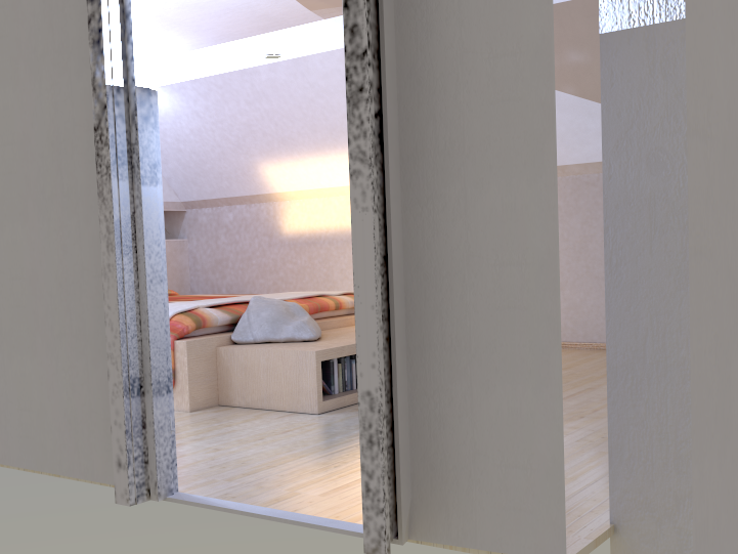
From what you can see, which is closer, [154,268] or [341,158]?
[154,268]

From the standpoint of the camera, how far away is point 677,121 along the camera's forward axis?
2.36 metres

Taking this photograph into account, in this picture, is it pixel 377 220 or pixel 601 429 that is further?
pixel 601 429

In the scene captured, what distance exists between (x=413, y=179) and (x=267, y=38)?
15.3 feet

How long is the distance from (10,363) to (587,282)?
170 inches

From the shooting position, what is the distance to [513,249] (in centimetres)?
223

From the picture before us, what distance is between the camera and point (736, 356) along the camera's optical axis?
2785 millimetres

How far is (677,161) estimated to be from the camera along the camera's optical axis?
2.36 meters

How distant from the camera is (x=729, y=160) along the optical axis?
2717mm

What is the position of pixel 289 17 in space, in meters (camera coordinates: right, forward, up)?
(-0.55, 6.27, 1.77)

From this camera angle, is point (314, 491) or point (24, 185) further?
point (24, 185)

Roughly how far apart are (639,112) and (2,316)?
2397 millimetres

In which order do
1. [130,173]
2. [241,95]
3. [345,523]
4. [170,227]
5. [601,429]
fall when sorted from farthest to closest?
[170,227] > [241,95] > [601,429] > [130,173] > [345,523]

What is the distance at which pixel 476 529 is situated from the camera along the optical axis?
232 centimetres

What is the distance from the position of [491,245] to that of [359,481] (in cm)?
112

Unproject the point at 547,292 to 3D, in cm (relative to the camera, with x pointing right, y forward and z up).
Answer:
(42, 219, -4)

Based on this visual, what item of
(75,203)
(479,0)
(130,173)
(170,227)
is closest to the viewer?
(479,0)

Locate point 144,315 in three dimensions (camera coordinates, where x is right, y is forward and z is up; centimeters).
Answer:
(-71, 284, -12)

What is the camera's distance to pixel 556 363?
2.18m

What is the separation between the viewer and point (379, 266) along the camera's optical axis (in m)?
2.26

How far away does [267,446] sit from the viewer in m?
3.60

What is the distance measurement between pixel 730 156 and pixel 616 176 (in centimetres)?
49

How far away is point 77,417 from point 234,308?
73.1 inches
